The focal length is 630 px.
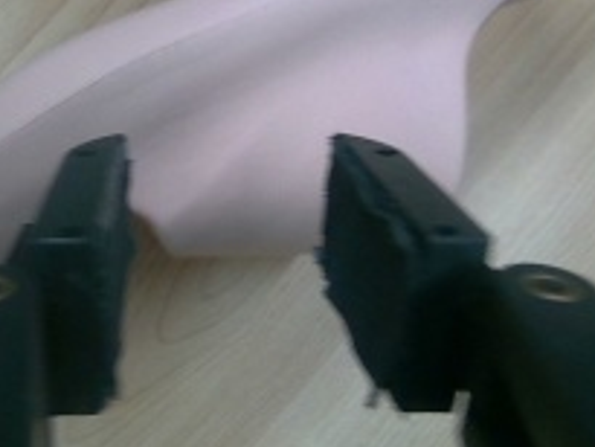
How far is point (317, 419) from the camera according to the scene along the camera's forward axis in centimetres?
22.1

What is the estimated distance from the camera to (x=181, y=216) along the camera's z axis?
0.151 metres

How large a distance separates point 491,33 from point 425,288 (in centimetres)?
22.0

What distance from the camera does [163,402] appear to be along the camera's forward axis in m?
0.210

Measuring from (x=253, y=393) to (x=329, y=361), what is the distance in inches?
1.14

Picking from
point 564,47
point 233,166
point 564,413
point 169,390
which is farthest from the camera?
point 564,47

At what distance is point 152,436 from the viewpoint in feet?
0.677

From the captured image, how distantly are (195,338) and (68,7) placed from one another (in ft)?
0.444

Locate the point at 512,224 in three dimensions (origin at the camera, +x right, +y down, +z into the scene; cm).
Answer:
(7.9, 0.0, 25.6)

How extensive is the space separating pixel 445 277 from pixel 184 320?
15.0 centimetres

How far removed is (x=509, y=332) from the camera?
0.241ft

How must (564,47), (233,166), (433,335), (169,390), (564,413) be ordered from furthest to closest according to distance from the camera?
(564,47), (169,390), (233,166), (433,335), (564,413)

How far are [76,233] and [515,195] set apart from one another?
0.212 meters

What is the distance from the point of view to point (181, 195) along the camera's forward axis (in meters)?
0.148

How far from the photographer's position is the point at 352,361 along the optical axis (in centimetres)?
22.9

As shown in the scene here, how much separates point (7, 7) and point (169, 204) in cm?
13.6

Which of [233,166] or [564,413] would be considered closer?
[564,413]

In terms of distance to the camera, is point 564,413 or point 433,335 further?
point 433,335

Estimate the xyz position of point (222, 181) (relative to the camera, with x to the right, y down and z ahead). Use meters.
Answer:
(-0.018, -0.010, 0.150)

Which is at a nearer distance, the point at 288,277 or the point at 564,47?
the point at 288,277

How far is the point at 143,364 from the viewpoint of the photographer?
211mm

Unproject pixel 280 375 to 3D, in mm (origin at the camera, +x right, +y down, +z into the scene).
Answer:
(-7, 53, 221)

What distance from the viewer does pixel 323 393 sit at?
224 mm
